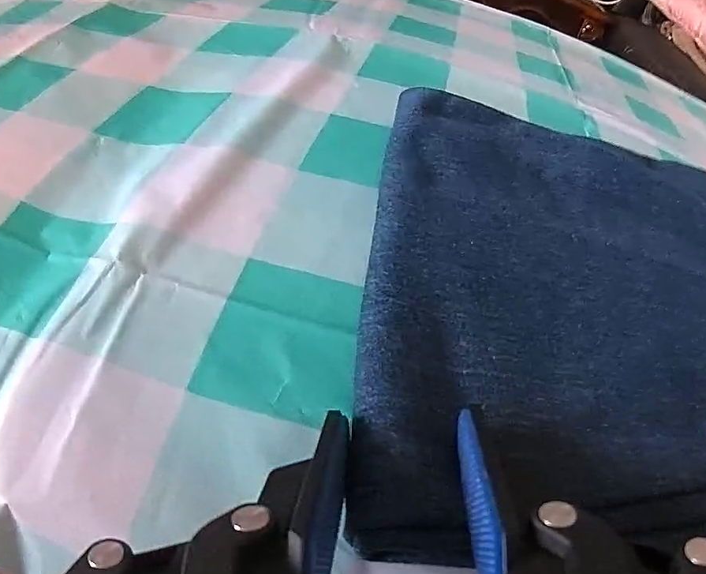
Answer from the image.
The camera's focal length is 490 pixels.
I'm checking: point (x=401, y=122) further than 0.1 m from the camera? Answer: Yes
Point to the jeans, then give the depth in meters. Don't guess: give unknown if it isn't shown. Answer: (x=574, y=308), 0.161 m
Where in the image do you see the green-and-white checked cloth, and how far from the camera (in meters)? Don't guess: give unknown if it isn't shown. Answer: (x=91, y=166), 0.193 m
